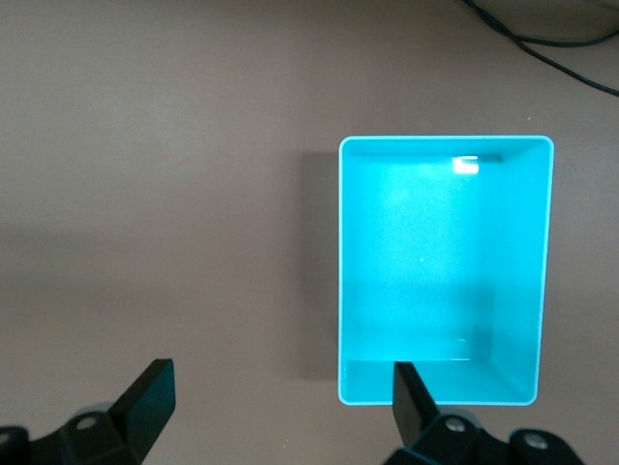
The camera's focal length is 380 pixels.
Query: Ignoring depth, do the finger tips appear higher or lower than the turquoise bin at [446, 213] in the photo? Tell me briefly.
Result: The finger tips are lower in the photo.
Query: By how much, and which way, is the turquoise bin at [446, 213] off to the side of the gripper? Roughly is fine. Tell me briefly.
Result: For the turquoise bin: 203 mm right.
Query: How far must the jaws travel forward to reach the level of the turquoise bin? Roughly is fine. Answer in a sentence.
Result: It's 367 mm.
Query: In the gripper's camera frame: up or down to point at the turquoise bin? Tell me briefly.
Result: Up in the wrist-cam view.
